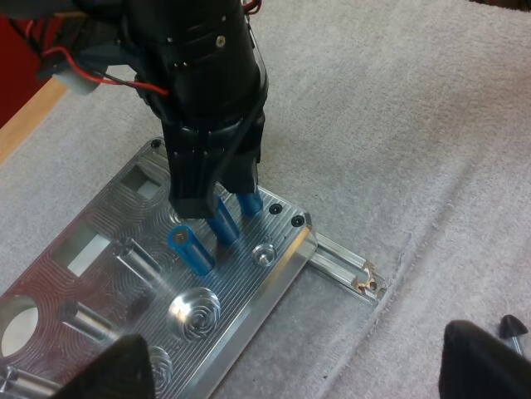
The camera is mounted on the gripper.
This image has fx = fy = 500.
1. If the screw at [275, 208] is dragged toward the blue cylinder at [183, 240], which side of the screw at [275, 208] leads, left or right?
Left.
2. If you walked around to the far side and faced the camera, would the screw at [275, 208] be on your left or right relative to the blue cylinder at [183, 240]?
Left.
